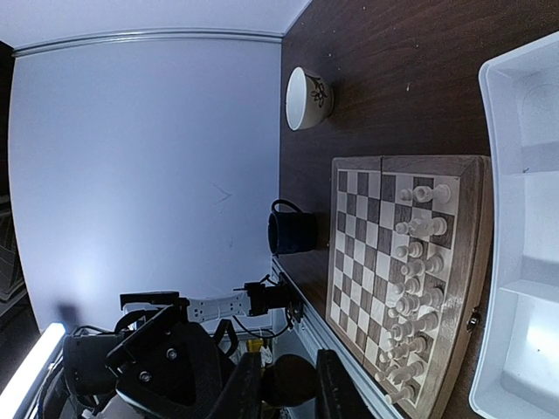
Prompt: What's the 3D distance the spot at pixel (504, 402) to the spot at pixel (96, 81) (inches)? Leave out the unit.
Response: 43.4

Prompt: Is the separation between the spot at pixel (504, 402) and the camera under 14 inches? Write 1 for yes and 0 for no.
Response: 1

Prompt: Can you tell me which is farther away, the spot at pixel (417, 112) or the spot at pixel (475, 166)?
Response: spot at pixel (417, 112)

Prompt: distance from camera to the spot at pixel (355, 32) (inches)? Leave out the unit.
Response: 16.0

